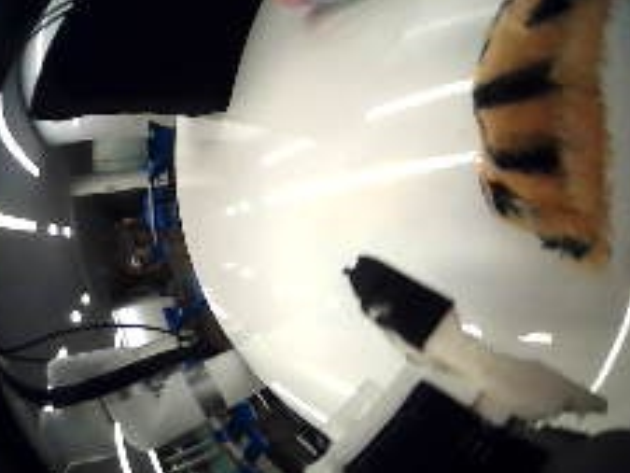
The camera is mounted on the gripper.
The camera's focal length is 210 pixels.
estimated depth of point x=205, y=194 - 34.6 centimetres
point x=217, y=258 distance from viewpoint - 33.6 centimetres
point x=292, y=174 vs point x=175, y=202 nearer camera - point x=292, y=174
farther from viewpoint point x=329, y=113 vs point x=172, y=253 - point x=172, y=253
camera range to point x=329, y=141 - 12.9 centimetres
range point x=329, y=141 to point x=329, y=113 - 2.0 centimetres
